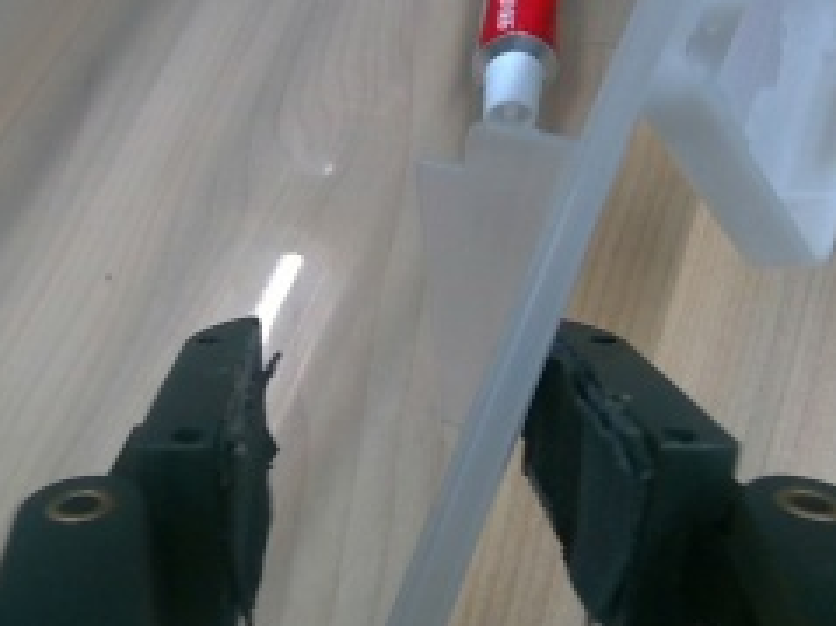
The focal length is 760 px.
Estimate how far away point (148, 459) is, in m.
0.08
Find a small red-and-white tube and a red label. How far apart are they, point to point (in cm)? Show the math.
Small red-and-white tube: at (515, 57), depth ~ 19.3 cm
Red label: at (519, 12), depth ~ 19.4 cm
Gap across the image ~ 1.2 cm
Depth gap = 19.4 - 19.3 = 0.1 cm
Total distance = sqrt(gap across the image**2 + depth gap**2) = sqrt(1.2**2 + 0.1**2) = 1.2 cm
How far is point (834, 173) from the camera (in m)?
0.13
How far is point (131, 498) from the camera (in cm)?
7.5
